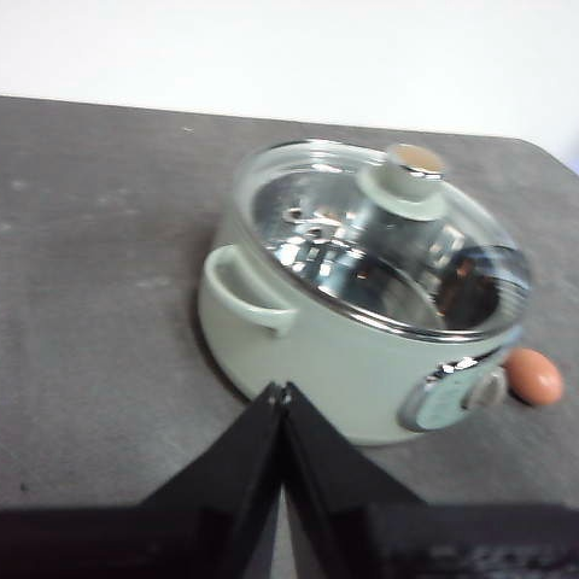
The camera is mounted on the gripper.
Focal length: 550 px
- Figure out whether the egg @ column 537, row 378 lies left or right of the hand.
- right
- Figure out whether the pot @ column 344, row 350 lies left or right of the hand.
- right
- Is the egg @ column 537, row 378 still farther away than 13 cm along the line the tool tip is pointing?
- yep
- fingertips to the pot @ column 344, row 350, forward component along the approach axis only? Round it.
- 19 cm
